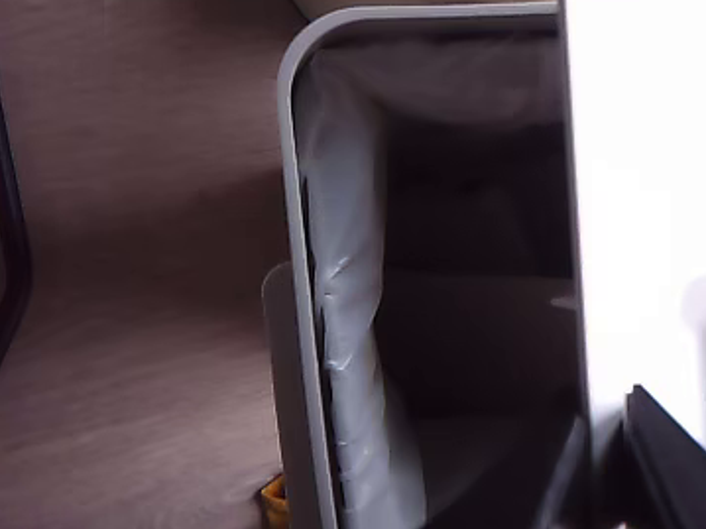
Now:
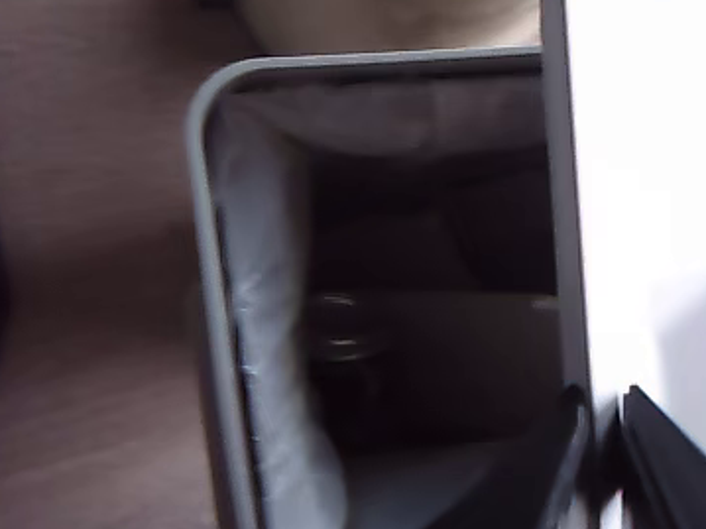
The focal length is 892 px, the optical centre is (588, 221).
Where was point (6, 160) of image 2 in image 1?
[32, 119]
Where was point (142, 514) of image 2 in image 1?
[161, 492]
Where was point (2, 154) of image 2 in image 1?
[28, 113]
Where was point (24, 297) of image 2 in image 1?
[46, 263]
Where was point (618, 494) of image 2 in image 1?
moved
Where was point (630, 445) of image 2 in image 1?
on the gripper
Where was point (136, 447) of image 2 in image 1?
[157, 423]
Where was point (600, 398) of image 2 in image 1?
moved
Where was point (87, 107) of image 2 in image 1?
[117, 66]
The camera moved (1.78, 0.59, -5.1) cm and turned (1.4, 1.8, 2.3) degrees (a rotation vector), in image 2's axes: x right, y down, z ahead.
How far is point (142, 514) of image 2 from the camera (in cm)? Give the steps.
Same point in image 1: (161, 492)
Lens distortion: small
With the camera's turn undone = (161, 492) rotated by (-1.4, -1.8, -2.3) degrees = (134, 538)
Parallax in y = 538 - 514 = 24 px
Pixels from centre = 538 - 221 = 317 px
Depth = (focal length * move down - pixels from centre * move ahead) / parallax = (892 * 0.59 - 317 * (-5.1)) / 24 = (526.28 - (-1616.7)) / 24 = 2142.98 / 24 = 89.3 cm
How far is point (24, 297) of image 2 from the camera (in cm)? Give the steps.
Same point in image 1: (46, 263)
Lens distortion: small
With the camera's turn undone = (46, 263) rotated by (-1.4, -1.8, -2.3) degrees = (8, 309)
Parallax in x = 8 - 24 = -16 px
Pixels from centre = 8 - 588 = -580 px
Depth = (focal length * move right - pixels from centre * move ahead) / parallax = (892 * 1.78 - (-580) * (-5.1)) / (-16) = (1587.76 - 2958) / (-16) = -1370.24 / (-16) = 85.6 cm
